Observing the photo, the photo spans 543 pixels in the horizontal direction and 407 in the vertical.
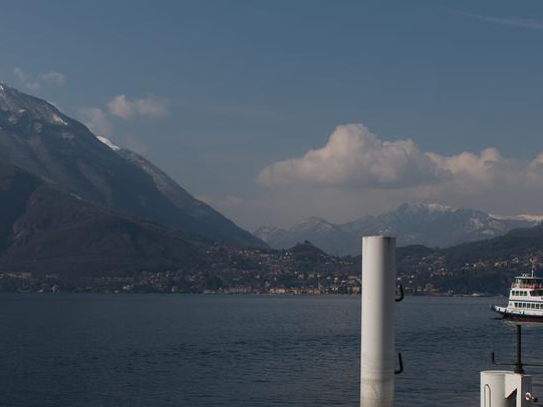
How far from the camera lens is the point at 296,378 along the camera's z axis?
7765 cm

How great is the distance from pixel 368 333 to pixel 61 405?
48.1 metres

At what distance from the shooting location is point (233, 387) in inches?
2778

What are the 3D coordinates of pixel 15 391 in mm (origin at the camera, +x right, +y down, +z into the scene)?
(-21055, 15545, 66925)

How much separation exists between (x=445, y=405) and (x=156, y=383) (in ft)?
88.7

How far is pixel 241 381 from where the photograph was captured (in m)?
74.9

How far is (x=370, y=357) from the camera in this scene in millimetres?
16624

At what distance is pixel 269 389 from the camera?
69257mm

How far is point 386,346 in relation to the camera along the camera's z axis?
54.8 feet

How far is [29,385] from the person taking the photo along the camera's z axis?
7072 cm

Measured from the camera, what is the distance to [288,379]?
76763 mm

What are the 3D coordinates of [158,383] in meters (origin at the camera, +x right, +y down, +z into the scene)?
(-10.14, 16.19, 73.08)

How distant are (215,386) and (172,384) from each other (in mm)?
4095

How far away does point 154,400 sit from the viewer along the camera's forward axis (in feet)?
205

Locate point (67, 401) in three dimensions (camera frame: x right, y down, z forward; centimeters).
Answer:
(-1547, 1511, 6179)

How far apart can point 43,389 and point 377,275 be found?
57.4m
